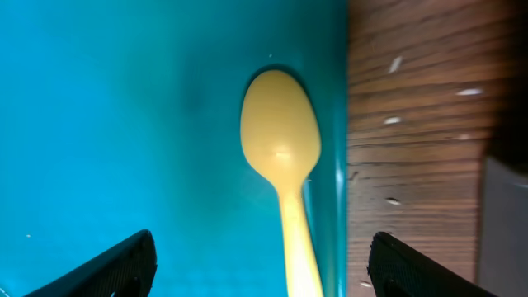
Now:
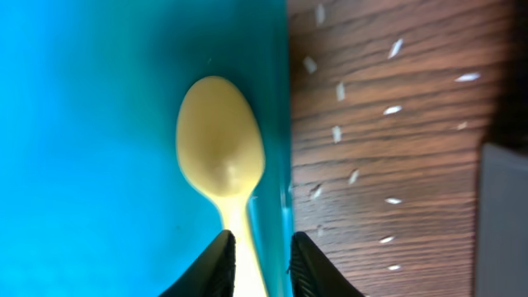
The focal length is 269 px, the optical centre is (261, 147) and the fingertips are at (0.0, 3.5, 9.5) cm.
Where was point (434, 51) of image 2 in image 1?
[434, 67]
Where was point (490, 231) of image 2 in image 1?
[492, 237]
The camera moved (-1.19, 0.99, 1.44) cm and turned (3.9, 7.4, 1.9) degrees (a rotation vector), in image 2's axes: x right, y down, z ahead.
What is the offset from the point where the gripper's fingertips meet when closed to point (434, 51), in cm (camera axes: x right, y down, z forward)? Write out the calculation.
Same point in image 1: (434, 67)
Lens distortion: small
Corrected for the turn = (434, 67) rotated by (-3.9, -7.4, -1.9) degrees = (384, 87)
Shift in x = 384 − 434 = -50 px
Pixels from centre = 384 − 261 = 123 px
Depth = (focal length × move right − pixels from centre × move ahead) / shift = (269 × (-1.19) − 123 × 1.44) / (-50) = (-320.11 − 177.12) / (-50) = -497.23 / (-50) = 9.9 cm
Right of the camera = (x − centre x) × depth / focal length = (434 − 261) × 9.9 / 269 = 6.4 cm
Down from the camera = (y − centre y) × depth / focal length = (51 − 147) × 9.9 / 269 = -3.5 cm
From the fingertips = (right, down, depth) − fingertips = (6.4, -3.5, 9.9) − (0.0, 3.5, 9.5) = (6.4, -7.0, 0.4) cm
Between the fingers? no
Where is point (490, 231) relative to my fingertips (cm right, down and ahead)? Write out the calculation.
Same point in image 1: (492, 237)
Lens distortion: small
Corrected for the turn = (492, 237) rotated by (-3.9, -7.4, -1.9) degrees = (445, 241)
Shift in x = 445 − 490 = -45 px
Pixels from centre = 445 − 261 = 184 px
Depth = (focal length × move right − pixels from centre × move ahead) / shift = (269 × (-1.19) − 184 × 1.44) / (-45) = (-320.11 − 264.96) / (-45) = -585.07 / (-45) = 13.0 cm
Right of the camera = (x − centre x) × depth / focal length = (490 − 261) × 13.0 / 269 = 11.1 cm
Down from the camera = (y − centre y) × depth / focal length = (231 − 147) × 13.0 / 269 = 4.1 cm
From the fingertips = (right, down, depth) − fingertips = (11.1, 4.1, 13.0) − (0.0, 3.5, 9.5) = (11.1, 0.6, 3.5) cm
Between the fingers? no
